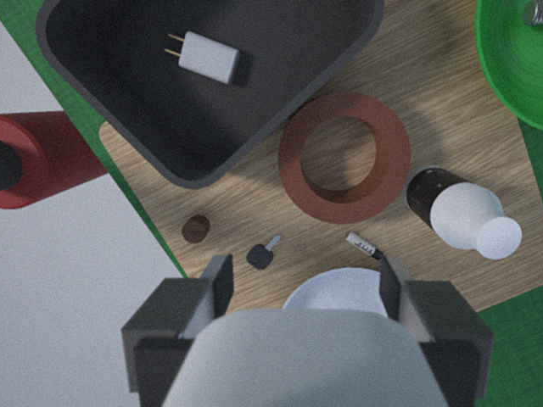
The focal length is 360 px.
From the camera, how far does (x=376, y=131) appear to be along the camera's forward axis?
0.31 m

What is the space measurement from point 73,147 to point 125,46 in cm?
12.8

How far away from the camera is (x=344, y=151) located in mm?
349

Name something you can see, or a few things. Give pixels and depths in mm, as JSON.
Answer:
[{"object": "bin", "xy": [188, 102], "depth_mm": 343}, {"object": "bottle", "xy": [461, 212], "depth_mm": 248}, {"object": "key", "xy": [262, 254], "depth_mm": 381}, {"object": "cylinder", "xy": [196, 229], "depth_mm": 359}, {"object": "plug", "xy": [208, 58], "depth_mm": 315}, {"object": "battery", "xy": [363, 245], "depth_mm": 364}]

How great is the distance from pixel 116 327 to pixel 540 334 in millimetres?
1157

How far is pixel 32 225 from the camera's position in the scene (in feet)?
3.63

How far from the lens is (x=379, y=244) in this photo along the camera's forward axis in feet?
1.23

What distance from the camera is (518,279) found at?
37.5 cm

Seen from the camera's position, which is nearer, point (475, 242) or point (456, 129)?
point (475, 242)

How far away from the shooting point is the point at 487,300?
385 millimetres

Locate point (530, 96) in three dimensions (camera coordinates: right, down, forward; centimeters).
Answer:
(23.7, -9.8, 30.8)

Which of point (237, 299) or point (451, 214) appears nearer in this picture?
point (451, 214)

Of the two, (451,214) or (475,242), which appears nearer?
(475,242)

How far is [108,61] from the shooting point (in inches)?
13.23

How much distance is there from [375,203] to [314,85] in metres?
0.12

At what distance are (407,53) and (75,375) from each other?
1403mm

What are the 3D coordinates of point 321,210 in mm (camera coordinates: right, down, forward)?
(46, 6, 317)

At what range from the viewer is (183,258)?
392 mm
